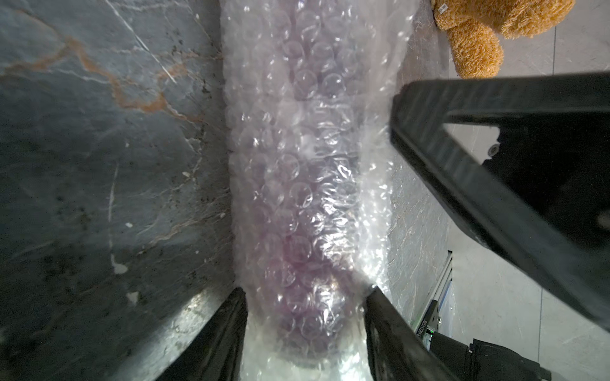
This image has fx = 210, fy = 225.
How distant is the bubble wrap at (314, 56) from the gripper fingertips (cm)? 9.4 cm
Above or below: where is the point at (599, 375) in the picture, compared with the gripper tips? below
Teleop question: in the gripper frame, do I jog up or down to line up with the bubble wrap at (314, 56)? up
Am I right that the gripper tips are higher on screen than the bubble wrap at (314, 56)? no
